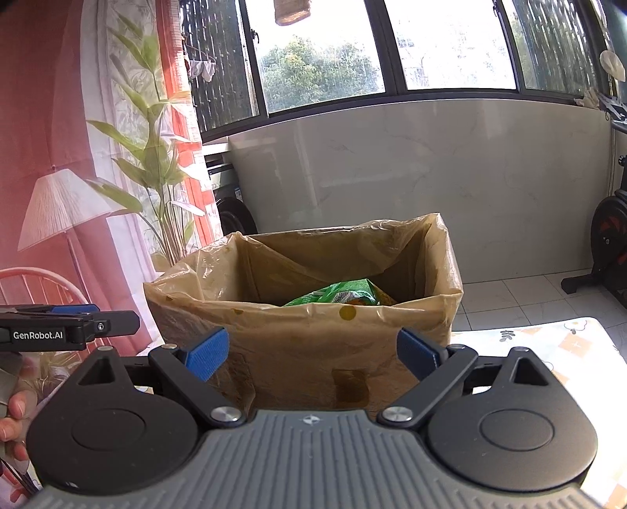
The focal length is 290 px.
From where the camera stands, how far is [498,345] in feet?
1.277

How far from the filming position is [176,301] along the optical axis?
25.2 cm

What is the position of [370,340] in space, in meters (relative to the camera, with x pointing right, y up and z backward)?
(0.039, -0.054, -0.186)

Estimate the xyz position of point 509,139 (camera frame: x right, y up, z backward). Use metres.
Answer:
(0.988, 0.593, -1.120)

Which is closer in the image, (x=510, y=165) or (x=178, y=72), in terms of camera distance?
(x=178, y=72)

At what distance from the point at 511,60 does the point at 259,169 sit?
158.0 cm

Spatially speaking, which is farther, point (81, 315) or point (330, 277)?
point (330, 277)

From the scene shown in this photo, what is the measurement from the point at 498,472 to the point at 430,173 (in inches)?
57.21

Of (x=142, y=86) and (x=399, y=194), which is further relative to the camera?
(x=399, y=194)

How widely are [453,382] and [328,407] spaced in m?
0.196

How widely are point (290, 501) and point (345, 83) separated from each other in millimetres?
1641

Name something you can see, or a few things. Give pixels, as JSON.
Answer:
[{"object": "green snack bag", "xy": [337, 293]}]

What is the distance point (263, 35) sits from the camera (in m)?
1.292

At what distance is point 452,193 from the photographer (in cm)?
131.0

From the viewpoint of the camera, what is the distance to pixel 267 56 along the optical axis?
4.426ft

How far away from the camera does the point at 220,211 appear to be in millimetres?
1301

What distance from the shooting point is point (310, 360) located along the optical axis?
0.215 meters

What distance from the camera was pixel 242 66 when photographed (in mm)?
1434
